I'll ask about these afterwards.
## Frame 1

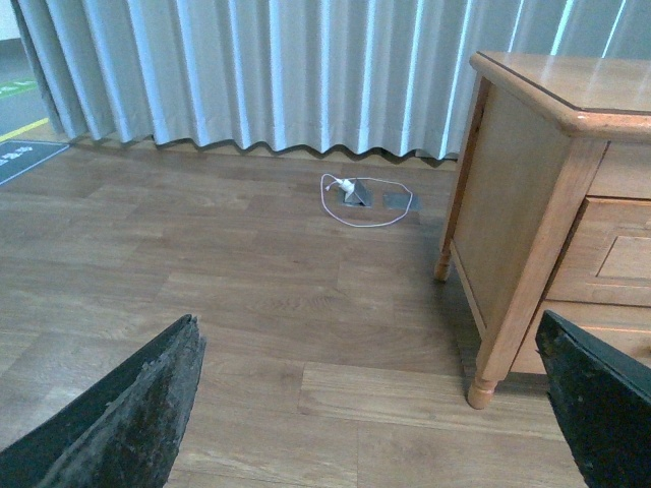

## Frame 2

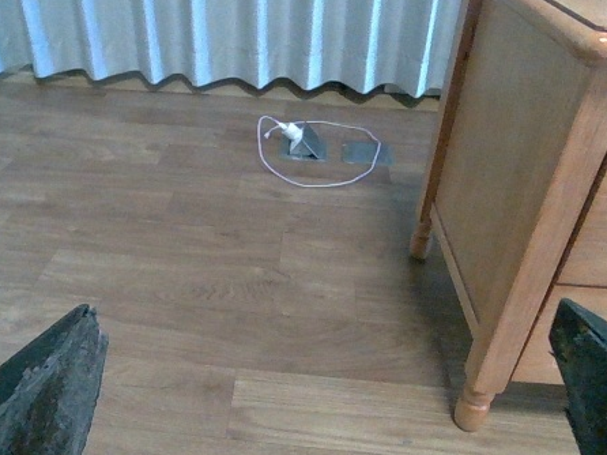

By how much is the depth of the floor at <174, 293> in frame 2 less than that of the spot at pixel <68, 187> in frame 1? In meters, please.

0.48 m

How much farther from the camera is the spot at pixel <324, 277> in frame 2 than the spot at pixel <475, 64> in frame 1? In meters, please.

0.26 m

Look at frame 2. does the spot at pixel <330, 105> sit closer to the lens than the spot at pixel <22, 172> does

no

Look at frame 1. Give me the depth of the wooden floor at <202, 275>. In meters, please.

1.02 m

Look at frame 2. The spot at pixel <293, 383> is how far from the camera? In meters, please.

0.78 m

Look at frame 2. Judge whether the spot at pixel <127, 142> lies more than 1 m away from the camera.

yes

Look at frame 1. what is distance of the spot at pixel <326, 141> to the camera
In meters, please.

1.64 m

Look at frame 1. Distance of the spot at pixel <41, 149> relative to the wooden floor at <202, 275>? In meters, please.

1.20 m

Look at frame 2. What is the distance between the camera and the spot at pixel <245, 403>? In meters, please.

0.74 m

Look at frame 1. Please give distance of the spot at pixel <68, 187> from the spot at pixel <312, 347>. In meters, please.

1.12 m

